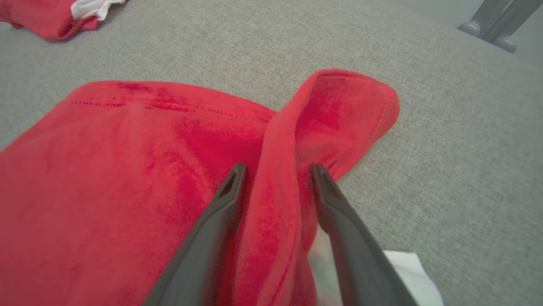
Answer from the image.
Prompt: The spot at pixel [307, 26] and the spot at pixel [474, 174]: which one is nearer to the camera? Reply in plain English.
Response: In the depth comparison of the spot at pixel [307, 26] and the spot at pixel [474, 174], the closer one is the spot at pixel [474, 174].

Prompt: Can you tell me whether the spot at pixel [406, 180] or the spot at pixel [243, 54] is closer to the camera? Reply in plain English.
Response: When the spot at pixel [406, 180] and the spot at pixel [243, 54] are compared by distance to the camera, the closer is the spot at pixel [406, 180].

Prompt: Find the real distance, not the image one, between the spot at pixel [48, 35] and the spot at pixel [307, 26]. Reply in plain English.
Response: Straight-line distance, the spot at pixel [48, 35] to the spot at pixel [307, 26]: 266 millimetres.

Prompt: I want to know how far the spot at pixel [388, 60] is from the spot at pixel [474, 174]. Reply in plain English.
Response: The distance from the spot at pixel [388, 60] to the spot at pixel [474, 174] is 99 millimetres.

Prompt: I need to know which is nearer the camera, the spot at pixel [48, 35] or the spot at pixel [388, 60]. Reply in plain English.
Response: For the spot at pixel [48, 35] versus the spot at pixel [388, 60], closer to the camera is the spot at pixel [388, 60].

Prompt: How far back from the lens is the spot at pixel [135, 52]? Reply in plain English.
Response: The spot at pixel [135, 52] has a depth from the camera of 186 millimetres.

